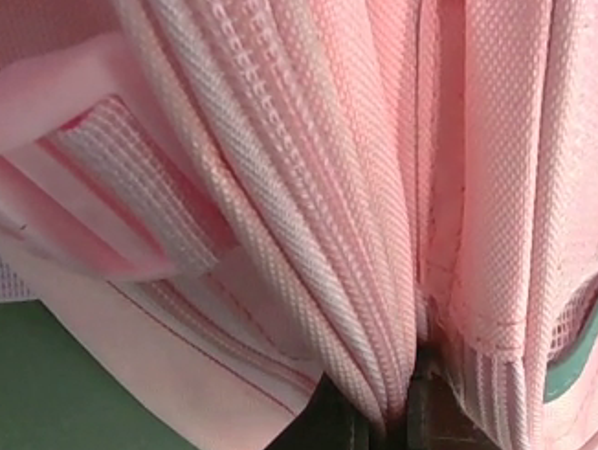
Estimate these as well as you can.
Q: How much distance separates the camera from the point at <492, 329> (inches)?
A: 4.5 inches
Q: Okay, the point at <39, 122> versus the point at <10, 30>: which one's closer to the camera?
A: the point at <39, 122>
Q: Estimate the distance from the camera to the point at <367, 171>. In inches, please.
A: 4.0 inches
Q: Give me the range from the camera to the point at <222, 92>. In inches, please.
A: 3.4 inches
